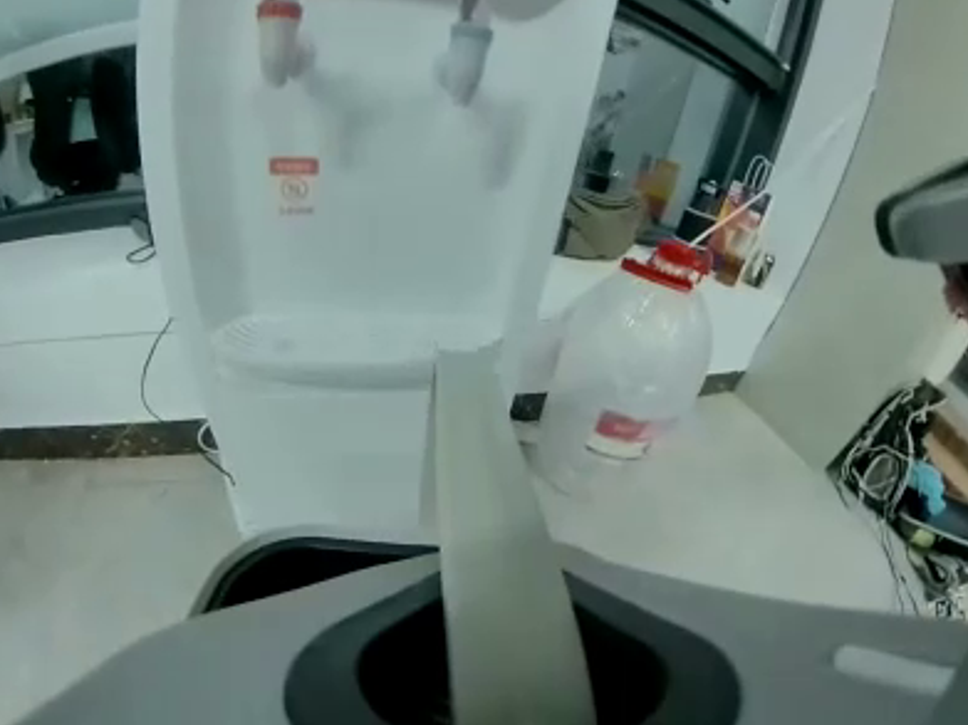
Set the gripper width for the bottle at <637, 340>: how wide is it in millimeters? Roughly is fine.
241 mm.
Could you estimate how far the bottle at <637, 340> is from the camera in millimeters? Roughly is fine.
547 mm.
